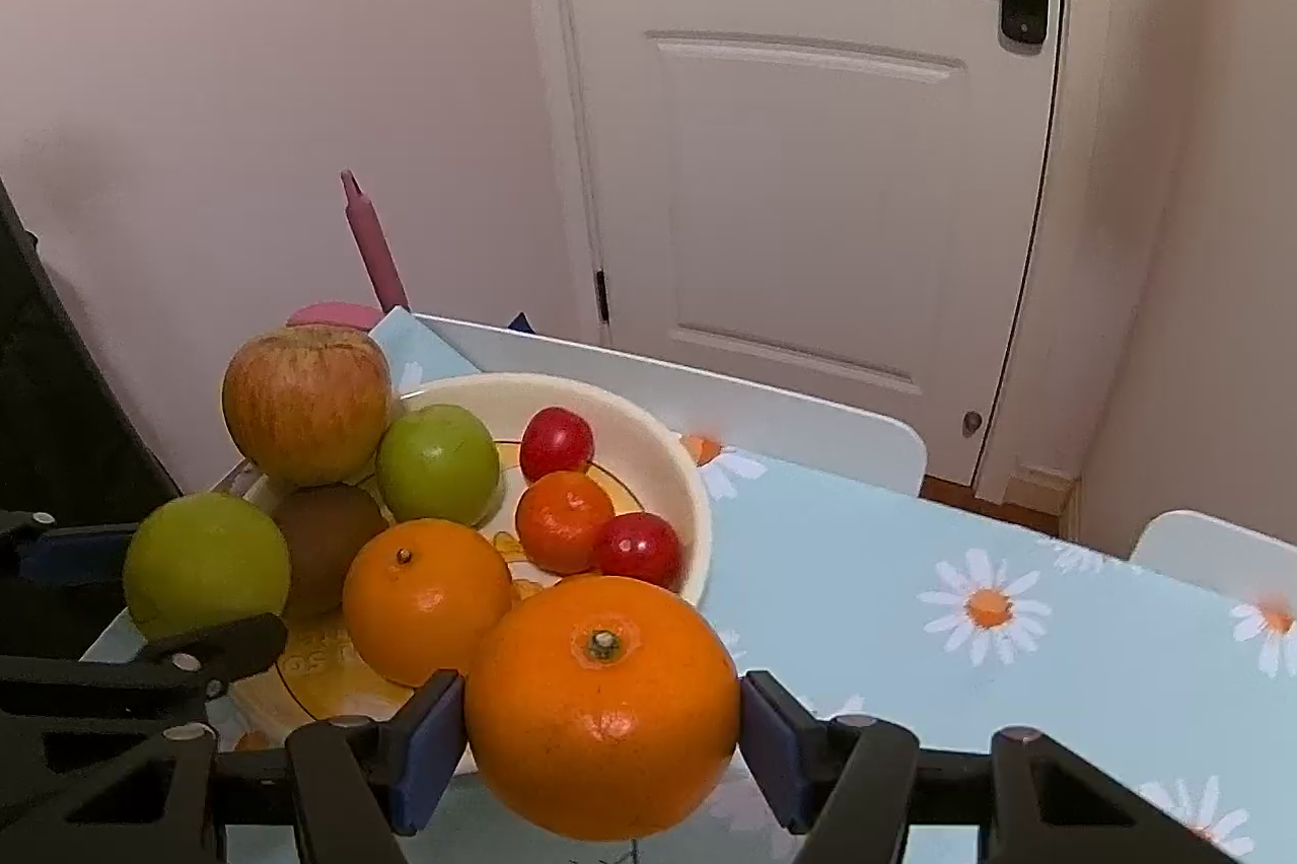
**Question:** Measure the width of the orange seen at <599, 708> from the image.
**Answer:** In reality, the orange seen at <599, 708> is 4.7 cm wide.

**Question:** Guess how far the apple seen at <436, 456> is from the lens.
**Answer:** The picture puts the apple seen at <436, 456> at a depth of 29.7 cm.

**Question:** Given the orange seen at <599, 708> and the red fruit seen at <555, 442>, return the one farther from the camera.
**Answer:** Of the orange seen at <599, 708> and the red fruit seen at <555, 442>, the one farther from the camera is the red fruit.

